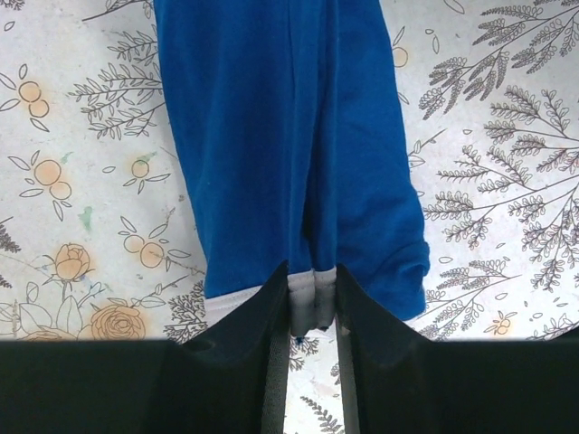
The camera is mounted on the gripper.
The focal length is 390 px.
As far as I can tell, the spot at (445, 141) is 0.183 m from the camera.
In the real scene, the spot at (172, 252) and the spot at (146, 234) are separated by 0.015 m, point to point.
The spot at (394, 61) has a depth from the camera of 0.179 m.
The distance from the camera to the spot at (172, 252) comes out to 0.195 m.
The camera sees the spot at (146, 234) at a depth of 0.194 m.
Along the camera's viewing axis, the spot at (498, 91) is 0.179 m out.
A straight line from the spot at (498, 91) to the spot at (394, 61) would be 0.053 m long.
